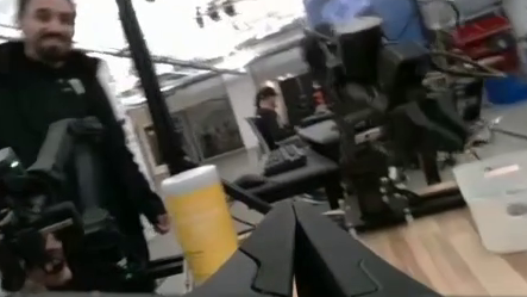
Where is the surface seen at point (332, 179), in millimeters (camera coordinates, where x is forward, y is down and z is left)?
(1190, 95, -211)

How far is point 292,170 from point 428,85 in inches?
32.73

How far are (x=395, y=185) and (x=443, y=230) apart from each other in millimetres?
139

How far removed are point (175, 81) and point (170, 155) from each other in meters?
4.494

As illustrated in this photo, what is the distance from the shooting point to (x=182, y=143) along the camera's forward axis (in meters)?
0.815

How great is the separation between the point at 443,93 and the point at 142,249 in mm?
779

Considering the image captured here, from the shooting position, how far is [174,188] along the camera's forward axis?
67.4cm

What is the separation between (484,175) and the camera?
67.0 centimetres

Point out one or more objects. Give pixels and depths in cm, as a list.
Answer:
- yellow cup (198, 221): 67.4 cm

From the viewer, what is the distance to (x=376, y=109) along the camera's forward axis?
1.609ft

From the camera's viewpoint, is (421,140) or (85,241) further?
(85,241)

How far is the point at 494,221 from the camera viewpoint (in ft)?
1.682

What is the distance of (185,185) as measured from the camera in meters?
0.670

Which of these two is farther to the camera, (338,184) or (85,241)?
(338,184)

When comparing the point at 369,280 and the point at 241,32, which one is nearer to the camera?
the point at 369,280

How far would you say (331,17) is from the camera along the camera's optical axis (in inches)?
59.56

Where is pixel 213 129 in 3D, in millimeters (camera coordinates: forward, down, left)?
(5131, -251, 664)

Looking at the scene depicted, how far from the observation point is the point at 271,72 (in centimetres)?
520.6
